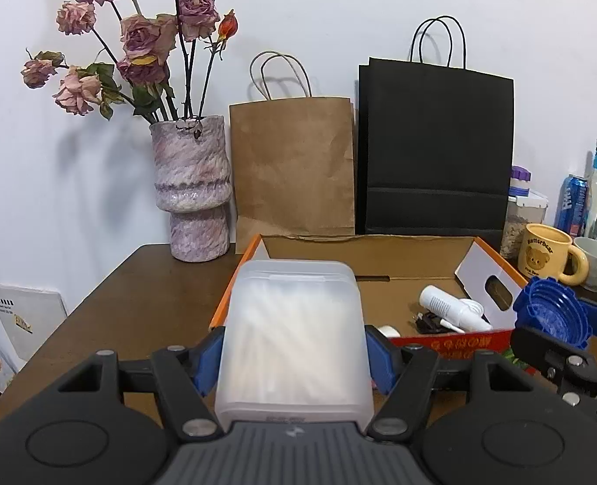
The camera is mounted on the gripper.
How far from the camera would you say point (x=266, y=416) is in inches? Digits only.
3.6
Which object has the greater depth, point (x=244, y=32) or point (x=175, y=300)?
point (x=244, y=32)
Camera distance of point (x=126, y=8) in inches? Digits only.
18.7
Quick one: depth of point (x=483, y=37) in inches? Digits only.
18.7
Checking: how far is point (x=224, y=224) from my camera right now in inches? Digits only.
22.6
